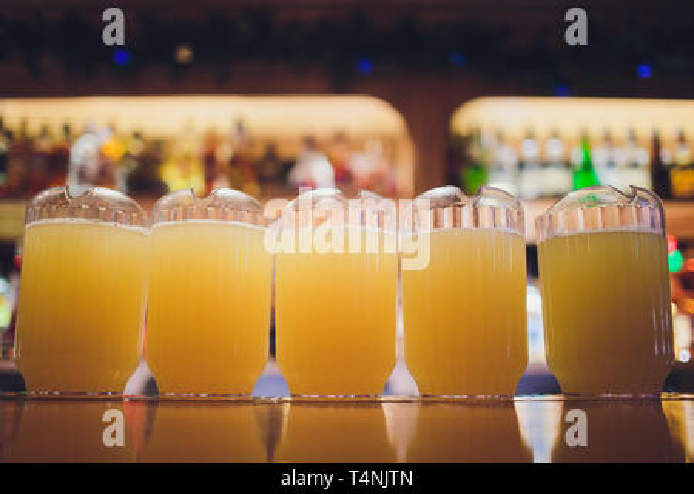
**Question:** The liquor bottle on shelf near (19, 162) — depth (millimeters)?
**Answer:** That's 3374 mm.

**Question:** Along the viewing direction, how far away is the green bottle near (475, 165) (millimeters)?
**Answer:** Its depth is about 3366 mm.

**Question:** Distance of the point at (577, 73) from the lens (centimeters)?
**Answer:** It's 328.7 cm away.

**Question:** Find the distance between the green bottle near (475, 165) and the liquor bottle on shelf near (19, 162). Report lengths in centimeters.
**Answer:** Somewhere around 170.4 cm.

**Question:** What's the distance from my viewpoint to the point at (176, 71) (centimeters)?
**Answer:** That's 324.2 cm.

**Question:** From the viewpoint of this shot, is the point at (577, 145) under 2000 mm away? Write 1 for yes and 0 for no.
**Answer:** 0

